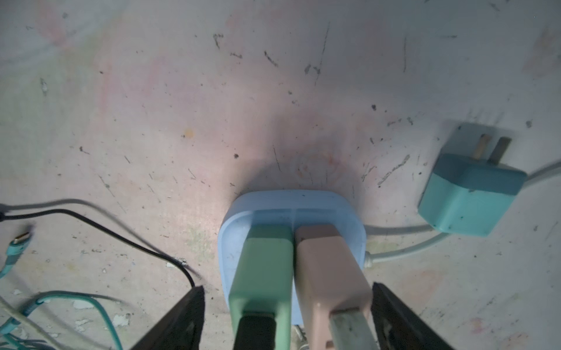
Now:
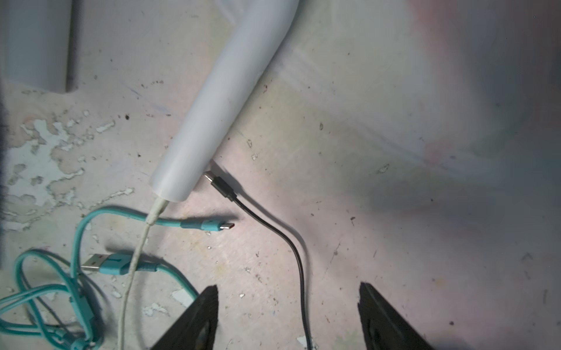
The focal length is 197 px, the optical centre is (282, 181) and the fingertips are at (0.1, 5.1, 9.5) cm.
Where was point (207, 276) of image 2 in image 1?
[72, 278]
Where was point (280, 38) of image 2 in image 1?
out of view
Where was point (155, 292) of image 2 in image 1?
[66, 314]
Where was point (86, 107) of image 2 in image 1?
out of view
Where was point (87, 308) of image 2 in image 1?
out of view
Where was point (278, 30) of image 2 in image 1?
out of view
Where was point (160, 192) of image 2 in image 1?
out of view
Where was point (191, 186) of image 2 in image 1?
out of view
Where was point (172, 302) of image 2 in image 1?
[81, 311]
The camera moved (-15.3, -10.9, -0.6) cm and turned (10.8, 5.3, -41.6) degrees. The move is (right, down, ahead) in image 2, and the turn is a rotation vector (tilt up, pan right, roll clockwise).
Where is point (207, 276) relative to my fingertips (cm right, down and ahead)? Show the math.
Match in image 1: (72, 278)
Lens distortion: small
Corrected for the turn = (72, 278) rotated by (-10.8, -5.3, 41.6) degrees = (-8, 132)
Parallax in x = -8 - 207 = -215 px
Pixels from centre = -8 - 282 = -290 px
Depth = (focal length * move right - pixels from centre * move ahead) / parallax = (197 * (-15.3) - (-290) * (-0.6)) / (-215) = (-3014.1 - 174) / (-215) = -3188.1 / (-215) = 14.8 cm
Right of the camera ≈ -5.7 cm
Down from the camera ≈ 6.7 cm
From the fingertips = (right, down, depth) - fingertips = (-5.7, 6.7, 14.8) - (0.1, 5.1, 9.5) = (-5.8, 1.6, 5.3) cm
Is that point where the fingertips would close? no
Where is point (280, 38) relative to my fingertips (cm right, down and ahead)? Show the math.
Match in image 1: out of view, so can't triangulate
Depth by eye ≈ 11.4 cm
Right of the camera ≈ -0.1 cm
Down from the camera ≈ -7.7 cm
From the fingertips = (right, down, depth) - fingertips = (-0.1, -7.7, 11.4) - (0.1, 5.1, 9.5) = (-0.2, -12.8, 1.9) cm
Is that point where the fingertips would close? no
